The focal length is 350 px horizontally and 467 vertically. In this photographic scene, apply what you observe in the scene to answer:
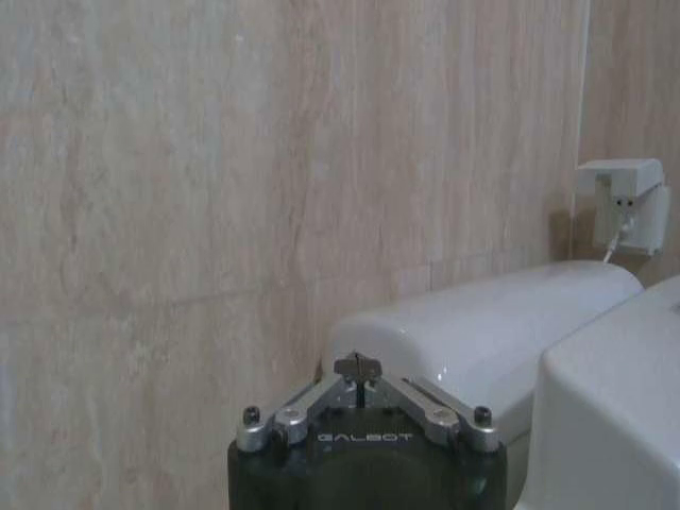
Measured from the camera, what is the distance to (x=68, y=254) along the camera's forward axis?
0.828 ft

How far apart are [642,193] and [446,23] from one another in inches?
18.33

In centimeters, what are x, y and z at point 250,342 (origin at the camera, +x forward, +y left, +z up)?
(33.9, 9.4, -6.0)

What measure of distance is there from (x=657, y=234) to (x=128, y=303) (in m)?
0.85

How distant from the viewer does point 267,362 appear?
0.35m

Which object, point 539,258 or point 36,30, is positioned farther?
point 539,258

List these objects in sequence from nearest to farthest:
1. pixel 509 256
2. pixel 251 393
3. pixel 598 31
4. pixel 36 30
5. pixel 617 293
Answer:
pixel 36 30, pixel 251 393, pixel 617 293, pixel 509 256, pixel 598 31

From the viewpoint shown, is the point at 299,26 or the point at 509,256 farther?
the point at 509,256

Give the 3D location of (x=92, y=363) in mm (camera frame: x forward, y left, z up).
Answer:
(264, 195, -59)

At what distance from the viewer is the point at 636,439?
16.5 centimetres

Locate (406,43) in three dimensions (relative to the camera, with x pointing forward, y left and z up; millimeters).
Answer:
(438, -78, 209)

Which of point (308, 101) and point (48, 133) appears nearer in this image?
point (48, 133)

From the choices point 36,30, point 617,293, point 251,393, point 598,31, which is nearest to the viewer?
point 36,30

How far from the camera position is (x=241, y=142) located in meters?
0.32

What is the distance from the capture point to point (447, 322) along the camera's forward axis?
0.991 ft

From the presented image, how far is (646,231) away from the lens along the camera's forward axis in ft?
2.12

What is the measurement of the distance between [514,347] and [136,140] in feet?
1.10

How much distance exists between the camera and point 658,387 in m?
0.20

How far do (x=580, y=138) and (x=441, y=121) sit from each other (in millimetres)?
468

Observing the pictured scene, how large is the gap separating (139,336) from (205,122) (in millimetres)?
147

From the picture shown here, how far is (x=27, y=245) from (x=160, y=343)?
0.10 m

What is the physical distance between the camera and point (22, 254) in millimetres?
238

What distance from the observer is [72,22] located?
24.6 cm
